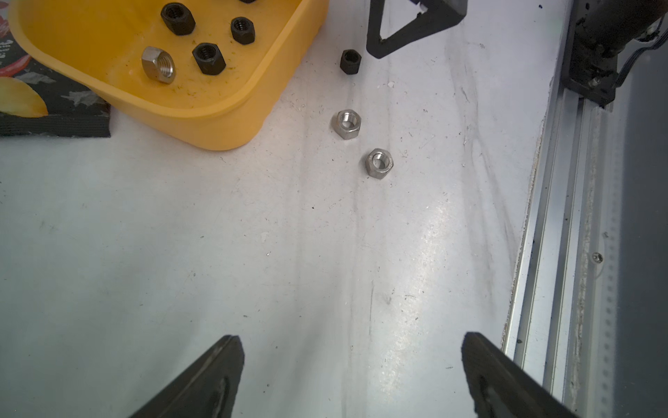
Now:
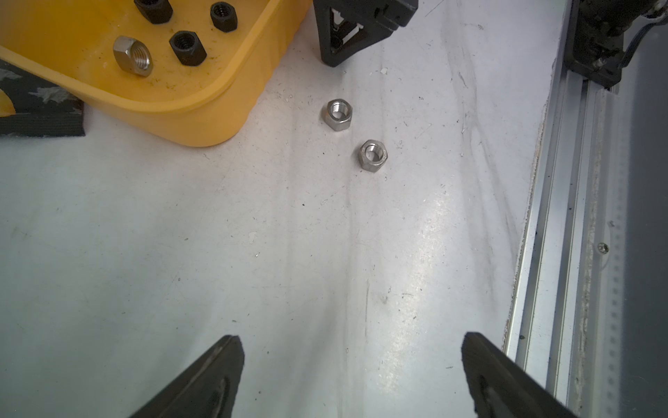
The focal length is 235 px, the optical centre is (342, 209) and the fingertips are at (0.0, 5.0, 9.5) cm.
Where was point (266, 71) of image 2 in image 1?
[282, 81]
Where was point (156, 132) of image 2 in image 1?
[177, 136]
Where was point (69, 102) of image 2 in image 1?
[98, 105]
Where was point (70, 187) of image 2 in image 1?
[95, 184]
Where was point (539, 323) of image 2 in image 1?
[535, 327]
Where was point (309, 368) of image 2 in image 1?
[315, 363]
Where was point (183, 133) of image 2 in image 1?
[202, 137]
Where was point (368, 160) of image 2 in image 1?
[375, 167]
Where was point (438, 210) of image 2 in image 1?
[440, 217]
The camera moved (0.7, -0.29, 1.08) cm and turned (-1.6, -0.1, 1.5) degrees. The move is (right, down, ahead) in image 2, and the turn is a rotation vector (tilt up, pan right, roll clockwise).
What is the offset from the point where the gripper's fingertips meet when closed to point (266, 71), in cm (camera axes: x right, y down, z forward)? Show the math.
Match in image 1: (282, 81)
Lens distortion: small
With the camera's turn undone = (282, 81) rotated by (1.6, 0.1, -1.5) degrees = (278, 74)
Disparity in x = 278 - 266 = 12 px
Pixels from centre = 278 - 342 = -64 px
Depth = (focal length * move right - pixels from centre * move ahead) / disparity = (235 * 0.7 - (-64) * 1.08) / 12 = (164.5 - (-69.12)) / 12 = 233.62 / 12 = 19.5 cm
Right of the camera: about -6.3 cm
Down from the camera: about -10.8 cm
From the fingertips = (right, down, depth) - fingertips = (-6.3, -10.8, 19.5) - (0.0, 5.0, 9.5) = (-6.3, -15.8, 10.0) cm
If I closed now, would that point be between the fingertips? no
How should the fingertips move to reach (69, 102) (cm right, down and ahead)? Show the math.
Match in image 1: (98, 105)
Lens distortion: small
With the camera's turn undone = (98, 105) rotated by (1.6, 0.1, -1.5) degrees = (93, 104)
Disparity in x = 93 - 69 = 24 px
Pixels from centre = 93 - 342 = -249 px
Depth = (focal length * move right - pixels from centre * move ahead) / disparity = (235 * 0.7 - (-249) * 1.08) / 24 = (164.5 - (-268.92)) / 24 = 433.42 / 24 = 18.1 cm
Right of the camera: about -21.1 cm
Down from the camera: about -7.7 cm
From the fingertips = (right, down, depth) - fingertips = (-21.1, -7.7, 18.1) - (0.0, 5.0, 9.5) = (-21.1, -12.7, 8.6) cm
If I closed now, would that point be between the fingertips? no
